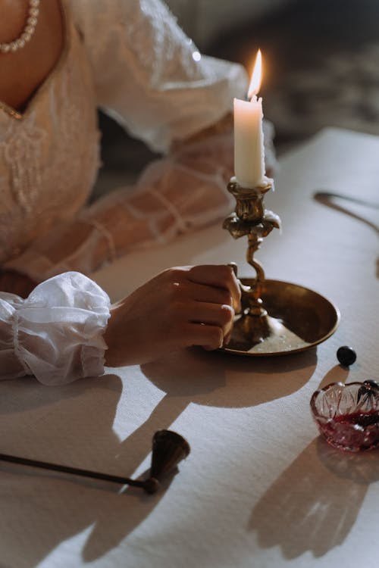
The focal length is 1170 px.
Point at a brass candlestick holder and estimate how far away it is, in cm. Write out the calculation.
Pixel: (271, 299)
Edges: (233, 178), (291, 352)
Span in pixels = √((291 − 233)² + (352 − 178)²) = 183 px
Real span ≈ 14.5 cm
Depth = focal length × real span / span in pixels = 1170 × 14.5 / 183 = 92.7 cm
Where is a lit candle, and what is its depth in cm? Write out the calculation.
Pixel: (249, 135)
Edges: (248, 186), (260, 50)
Span in pixels = √((260 − 248)² + (186 − 50)²) = 137 px
Real span ≈ 10.1 cm
Depth = focal length × real span / span in pixels = 1170 × 10.1 / 137 = 86.3 cm
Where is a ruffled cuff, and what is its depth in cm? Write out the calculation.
Pixel: (61, 329)
Edges: (45, 384), (79, 273)
Span in pixels = √((79 − 45)² + (384 − 273)²) = 116 px
Real span ≈ 8.8 cm
Depth = focal length × real span / span in pixels = 1170 × 8.8 / 116 = 88.8 cm
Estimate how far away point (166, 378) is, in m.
0.882
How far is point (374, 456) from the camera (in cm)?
79.7
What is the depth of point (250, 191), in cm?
86.9
